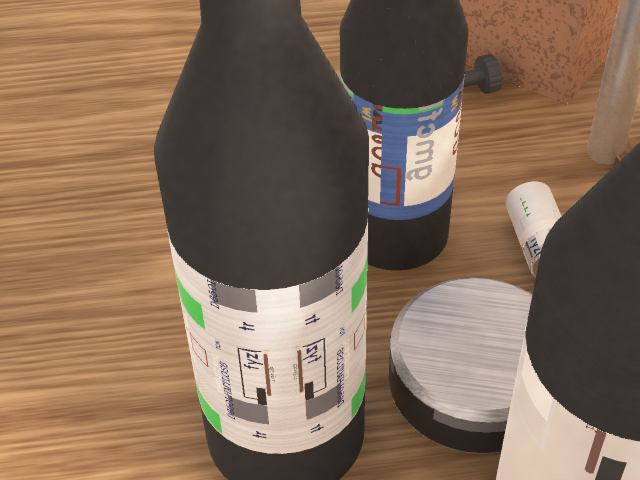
### dist the spot at pixel (x=440, y=50) to the can at (x=459, y=361) (cm)?
14.3 cm

### I need the depth offset of the spot at pixel (x=458, y=215) relative to the spot at pixel (x=268, y=470), please. Use cm.
13.7 cm

### Along the viewing direction, how far away is the can at (x=459, y=361) (cm)?
49.7 cm

### Find the depth of the spot at pixel (x=317, y=471). Use cm.
47.8 cm

